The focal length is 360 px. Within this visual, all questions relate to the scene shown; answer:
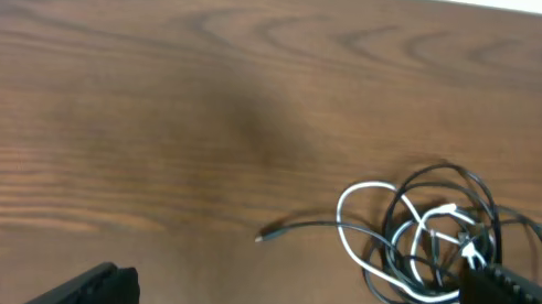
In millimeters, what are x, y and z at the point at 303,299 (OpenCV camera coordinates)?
(31, 140, 336)

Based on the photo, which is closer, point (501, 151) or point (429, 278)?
point (429, 278)

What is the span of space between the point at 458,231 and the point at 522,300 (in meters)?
0.358

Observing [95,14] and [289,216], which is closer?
[289,216]

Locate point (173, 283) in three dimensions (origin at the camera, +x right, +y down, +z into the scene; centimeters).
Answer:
(-8.7, 11.9, 32.9)

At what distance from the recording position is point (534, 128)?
0.460 metres

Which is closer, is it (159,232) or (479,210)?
(159,232)

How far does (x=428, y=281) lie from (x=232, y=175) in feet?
0.762

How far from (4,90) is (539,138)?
0.637m

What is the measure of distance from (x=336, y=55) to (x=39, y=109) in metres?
0.337

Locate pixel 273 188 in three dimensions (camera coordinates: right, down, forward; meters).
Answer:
(0.003, 0.039, 0.377)

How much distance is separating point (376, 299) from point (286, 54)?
11.83 inches

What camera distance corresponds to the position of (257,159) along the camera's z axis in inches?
15.27

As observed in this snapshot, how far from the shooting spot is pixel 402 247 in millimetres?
369

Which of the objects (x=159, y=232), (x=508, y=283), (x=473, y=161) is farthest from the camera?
(x=473, y=161)

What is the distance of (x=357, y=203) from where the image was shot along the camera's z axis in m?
0.382

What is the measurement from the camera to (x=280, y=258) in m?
0.349

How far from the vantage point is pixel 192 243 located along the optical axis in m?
0.344

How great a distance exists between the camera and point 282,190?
0.377m

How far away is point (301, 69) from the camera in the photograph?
0.445 m

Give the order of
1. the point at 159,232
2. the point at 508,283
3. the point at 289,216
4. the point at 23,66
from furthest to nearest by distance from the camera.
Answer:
the point at 23,66
the point at 289,216
the point at 159,232
the point at 508,283

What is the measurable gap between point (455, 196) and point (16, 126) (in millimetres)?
471

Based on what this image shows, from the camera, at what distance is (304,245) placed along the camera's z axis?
35.7 cm
